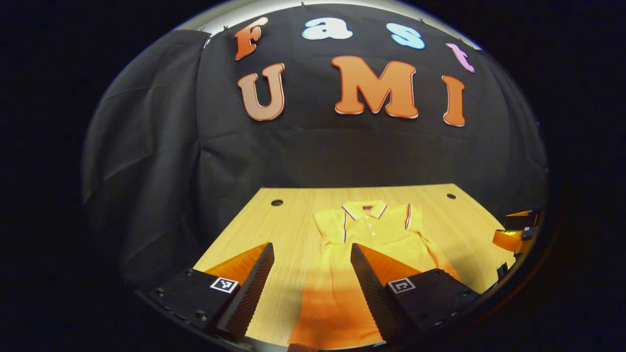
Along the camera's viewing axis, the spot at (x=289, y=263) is 27 centimetres out.
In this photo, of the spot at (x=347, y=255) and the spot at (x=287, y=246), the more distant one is the spot at (x=287, y=246).
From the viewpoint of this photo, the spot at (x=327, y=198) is 55 centimetres away.
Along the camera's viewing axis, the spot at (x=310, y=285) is 21 centimetres out.
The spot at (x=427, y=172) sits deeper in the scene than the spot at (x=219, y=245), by 27 centimetres.
